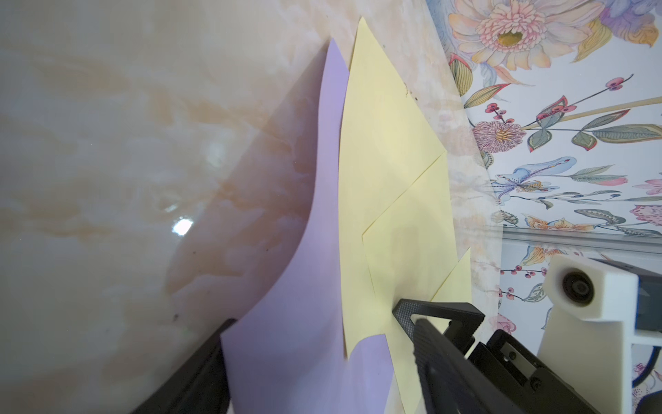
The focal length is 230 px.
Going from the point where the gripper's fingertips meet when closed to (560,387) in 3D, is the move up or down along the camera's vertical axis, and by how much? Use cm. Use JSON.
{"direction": "down", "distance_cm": 5.3}

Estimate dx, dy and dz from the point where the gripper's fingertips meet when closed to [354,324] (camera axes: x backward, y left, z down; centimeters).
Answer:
(-5.9, -1.7, 2.6)

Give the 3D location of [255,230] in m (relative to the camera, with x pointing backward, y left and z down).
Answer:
(-0.103, 0.032, 0.012)

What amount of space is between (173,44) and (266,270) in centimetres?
8.8

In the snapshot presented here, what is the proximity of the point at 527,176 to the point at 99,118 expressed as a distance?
0.623 m

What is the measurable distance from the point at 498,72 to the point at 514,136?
139 mm

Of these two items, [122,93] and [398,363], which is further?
[398,363]

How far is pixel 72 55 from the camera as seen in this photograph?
63 millimetres

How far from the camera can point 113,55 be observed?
0.068m

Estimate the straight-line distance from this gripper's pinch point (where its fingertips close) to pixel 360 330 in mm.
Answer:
76

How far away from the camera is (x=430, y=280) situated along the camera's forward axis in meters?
0.258

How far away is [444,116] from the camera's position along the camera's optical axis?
289mm

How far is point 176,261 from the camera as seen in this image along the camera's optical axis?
81 millimetres

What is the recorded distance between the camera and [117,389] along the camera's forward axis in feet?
0.230

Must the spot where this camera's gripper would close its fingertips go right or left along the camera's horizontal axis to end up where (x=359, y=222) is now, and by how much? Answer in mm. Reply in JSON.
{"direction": "right", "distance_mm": 21}

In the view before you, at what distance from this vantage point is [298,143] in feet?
0.390

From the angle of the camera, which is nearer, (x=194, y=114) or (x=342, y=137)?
(x=194, y=114)

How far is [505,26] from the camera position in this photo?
0.247 m

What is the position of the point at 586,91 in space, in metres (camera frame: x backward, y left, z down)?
(-0.285, -0.319, -0.127)

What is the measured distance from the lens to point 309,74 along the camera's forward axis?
4.89 inches

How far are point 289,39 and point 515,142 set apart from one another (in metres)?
0.441

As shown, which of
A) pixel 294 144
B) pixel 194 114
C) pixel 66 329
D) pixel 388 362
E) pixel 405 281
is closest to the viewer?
pixel 66 329

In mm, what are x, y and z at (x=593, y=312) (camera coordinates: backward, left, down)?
(-125, -143, 56)

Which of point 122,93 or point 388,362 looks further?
point 388,362

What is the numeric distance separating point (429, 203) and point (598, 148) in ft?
1.099

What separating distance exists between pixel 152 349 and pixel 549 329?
0.221m

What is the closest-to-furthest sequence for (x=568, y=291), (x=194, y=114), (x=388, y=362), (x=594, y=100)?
(x=194, y=114) < (x=568, y=291) < (x=388, y=362) < (x=594, y=100)
